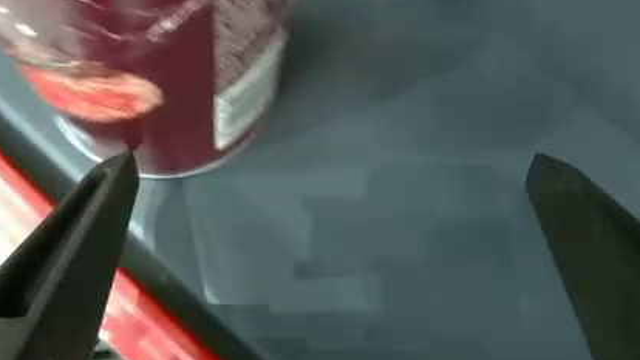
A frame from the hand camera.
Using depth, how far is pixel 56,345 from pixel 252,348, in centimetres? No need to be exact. Looks like 7 centimetres.
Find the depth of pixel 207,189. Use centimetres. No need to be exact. I'd say 14 centimetres.
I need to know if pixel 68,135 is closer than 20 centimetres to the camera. yes
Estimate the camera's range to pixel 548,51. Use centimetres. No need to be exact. Pixel 548,51 sits about 18 centimetres away.
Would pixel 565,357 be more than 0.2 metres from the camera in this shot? no
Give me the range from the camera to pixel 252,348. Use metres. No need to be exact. It's about 0.14 metres away.
